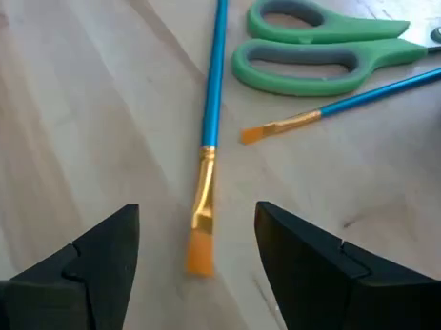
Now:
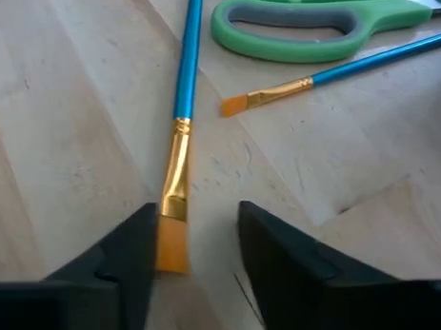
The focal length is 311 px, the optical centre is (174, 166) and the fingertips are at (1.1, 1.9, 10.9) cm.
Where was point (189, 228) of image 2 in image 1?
[214, 240]
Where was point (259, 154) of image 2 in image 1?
[274, 177]
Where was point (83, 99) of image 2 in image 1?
[125, 129]
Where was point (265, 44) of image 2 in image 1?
[279, 81]
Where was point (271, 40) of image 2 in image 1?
[285, 77]
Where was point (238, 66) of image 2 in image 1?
[256, 99]
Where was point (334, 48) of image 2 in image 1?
[340, 84]
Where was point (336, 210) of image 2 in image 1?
[341, 225]
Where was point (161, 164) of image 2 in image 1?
[191, 186]
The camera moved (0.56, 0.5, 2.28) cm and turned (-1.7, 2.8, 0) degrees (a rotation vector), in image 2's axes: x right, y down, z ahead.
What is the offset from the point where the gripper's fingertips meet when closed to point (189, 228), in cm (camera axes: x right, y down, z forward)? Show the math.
Same point in image 1: (214, 240)
Lens distortion: small
With the camera's turn undone = (214, 240) rotated by (1.7, -2.8, 0) degrees = (198, 230)
Parallax in x = 198 - 189 = 9 px, too small to triangulate
Depth: about 10.2 cm
Right of the camera = (x - centre x) * depth / focal length = (189 - 174) * 10.2 / 311 = 0.5 cm
Down from the camera = (y - centre y) * depth / focal length = (228 - 166) * 10.2 / 311 = 2.0 cm
Offset = (right, down, depth) - fingertips = (0.5, 2.0, 10.2) - (1.1, 1.9, 10.9) = (-0.6, 0.1, -0.7) cm
Would the fingertips close on that exact spot? yes
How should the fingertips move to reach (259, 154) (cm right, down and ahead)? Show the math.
Same point in image 1: (274, 177)
Lens distortion: small
With the camera's turn undone = (274, 177) rotated by (1.7, -2.8, 0) degrees = (257, 168)
Parallax in y = 168 - 154 = 14 px
Pixels from centre = 168 - 166 = 2 px
Depth = (focal length * move down - pixels from centre * move ahead) / parallax = (311 * 0.5 - 2 * 2.28) / 14 = (155.5 - 4.56) / 14 = 150.94 / 14 = 10.8 cm
Right of the camera = (x - centre x) * depth / focal length = (259 - 174) * 10.8 / 311 = 3.0 cm
Down from the camera = (y - centre y) * depth / focal length = (154 - 166) * 10.8 / 311 = -0.4 cm
Offset = (right, down, depth) - fingertips = (3.0, -0.4, 10.8) - (1.1, 1.9, 10.9) = (1.9, -2.3, -0.1) cm
Would the fingertips close on that exact spot? no
